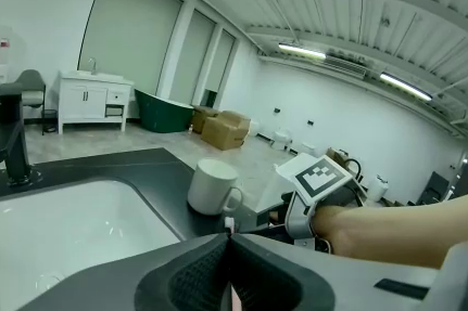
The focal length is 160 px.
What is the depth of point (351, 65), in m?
3.351
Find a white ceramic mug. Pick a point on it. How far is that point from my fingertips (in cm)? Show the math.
Where the fingertips would meet: at (236, 229), depth ≈ 11.0 cm
White ceramic mug: at (213, 181), depth ≈ 28.8 cm
Forward = object depth − fingertip depth = 28.8 − 11.0 = 17.8 cm
Right of the fingertips ≈ -3.0 cm
Down from the fingertips ≈ -0.6 cm
Total distance = √(forward² + right² + down²) = √(17.8² + (-3.0)² + (-0.6)²) = 18.1 cm
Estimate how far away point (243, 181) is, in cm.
237.3
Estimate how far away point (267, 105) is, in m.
5.474
